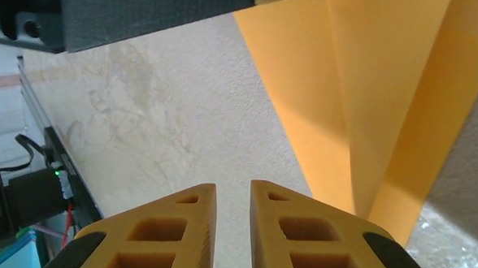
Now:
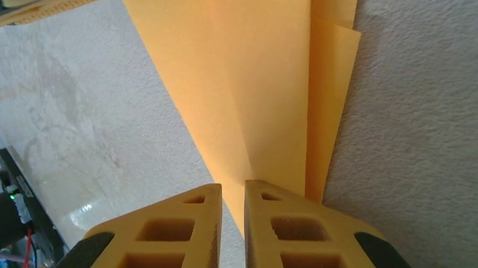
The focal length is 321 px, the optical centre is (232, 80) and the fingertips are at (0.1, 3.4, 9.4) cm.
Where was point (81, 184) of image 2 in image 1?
[138, 166]
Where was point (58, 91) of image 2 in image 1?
[130, 76]
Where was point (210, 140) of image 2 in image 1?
[305, 133]
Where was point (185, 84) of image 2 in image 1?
[287, 79]
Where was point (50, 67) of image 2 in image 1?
[125, 54]
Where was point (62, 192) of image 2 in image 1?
[112, 172]
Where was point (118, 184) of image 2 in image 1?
[184, 169]
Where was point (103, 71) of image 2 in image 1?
[189, 61]
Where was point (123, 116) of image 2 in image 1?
[204, 104]
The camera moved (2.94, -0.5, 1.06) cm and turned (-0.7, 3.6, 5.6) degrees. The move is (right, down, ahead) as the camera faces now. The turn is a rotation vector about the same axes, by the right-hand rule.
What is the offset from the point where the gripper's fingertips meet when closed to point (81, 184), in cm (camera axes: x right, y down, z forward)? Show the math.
In image 1: (138, 166)
Lens distortion: small
Without the rotation = (138, 166) rotated by (0.7, -3.6, -5.6) degrees = (125, 173)
Parallax in x = 125 − 81 = 44 px
Pixels from centre = 125 − 232 = -107 px
Depth = (focal length × move right − pixels from centre × move ahead) / parallax = (321 × 2.94 − (-107) × 1.06) / 44 = (943.74 − (-113.42)) / 44 = 1057.16 / 44 = 24.0 cm
Right of the camera = (x − centre x) × depth / focal length = (81 − 232) × 24.0 / 321 = -11.3 cm
Down from the camera = (y − centre y) × depth / focal length = (184 − 80) × 24.0 / 321 = 7.8 cm
Offset = (right, down, depth) − fingertips = (-11.3, 7.8, 24.0) − (0.1, 3.4, 9.4) = (-11.4, 4.4, 14.6) cm
Between the fingers? no
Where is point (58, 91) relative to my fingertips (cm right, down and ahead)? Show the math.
In image 1: (130, 76)
Lens distortion: small
Without the rotation = (130, 76) rotated by (0.7, -3.6, -5.6) degrees = (107, 83)
Parallax in x = 107 − 58 = 49 px
Pixels from centre = 107 − 232 = -125 px
Depth = (focal length × move right − pixels from centre × move ahead) / parallax = (321 × 2.94 − (-125) × 1.06) / 49 = (943.74 − (-132.5)) / 49 = 1076.24 / 49 = 22.0 cm
Right of the camera = (x − centre x) × depth / focal length = (58 − 232) × 22.0 / 321 = -11.9 cm
Down from the camera = (y − centre y) × depth / focal length = (91 − 80) × 22.0 / 321 = 0.8 cm
Offset = (right, down, depth) − fingertips = (-11.9, 0.8, 22.0) − (0.1, 3.4, 9.4) = (-12.0, -2.6, 12.6) cm
Between the fingers? no
